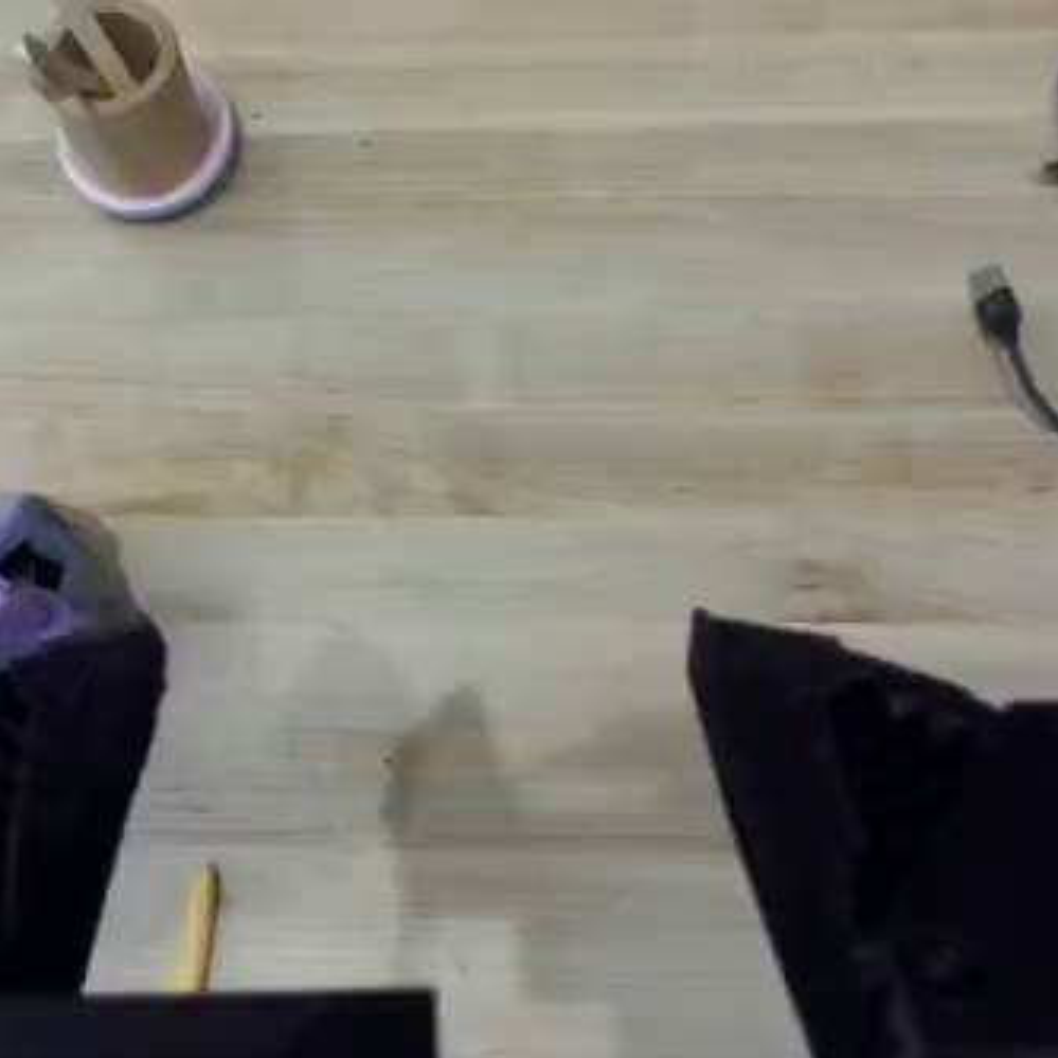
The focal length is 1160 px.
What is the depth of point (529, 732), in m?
0.472
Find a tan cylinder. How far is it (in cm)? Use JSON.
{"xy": [138, 131], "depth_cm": 48.2}
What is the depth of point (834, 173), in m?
0.517
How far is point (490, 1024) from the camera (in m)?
0.449
